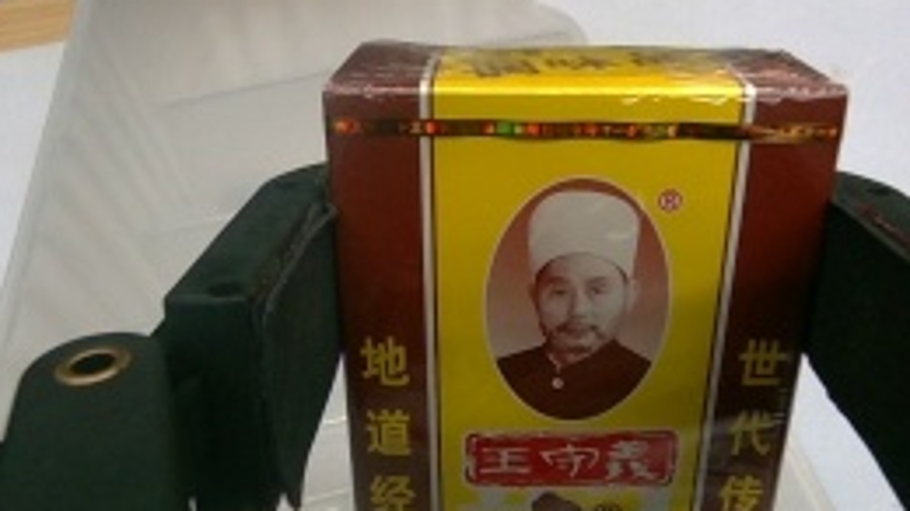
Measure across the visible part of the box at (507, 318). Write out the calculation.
Physical size ≈ 5.4 cm
Edges: (343, 315), (802, 325)
Apparent size = √((802 - 343)² + (325 - 315)²) = 459 px
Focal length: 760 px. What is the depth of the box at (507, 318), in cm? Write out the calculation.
Depth = focal length · physical size / apparent size = 760 · 5.4 / 459 = 8.9 cm
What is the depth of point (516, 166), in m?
0.084
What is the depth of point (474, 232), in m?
0.087
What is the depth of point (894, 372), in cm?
7.6
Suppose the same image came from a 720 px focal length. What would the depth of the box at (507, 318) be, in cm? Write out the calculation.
Depth = focal length · physical size / apparent size = 720 · 5.4 / 459 = 8.5 cm
